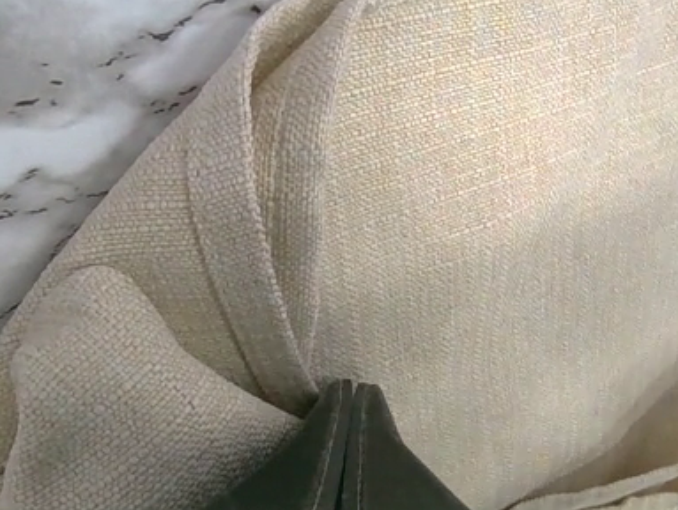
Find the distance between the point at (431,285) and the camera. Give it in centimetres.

16 centimetres

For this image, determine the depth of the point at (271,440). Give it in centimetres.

11 centimetres

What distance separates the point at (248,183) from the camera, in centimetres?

11 centimetres

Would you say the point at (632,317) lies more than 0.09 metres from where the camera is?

yes

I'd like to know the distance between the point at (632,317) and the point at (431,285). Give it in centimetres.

9 centimetres

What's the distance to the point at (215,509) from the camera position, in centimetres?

8 centimetres

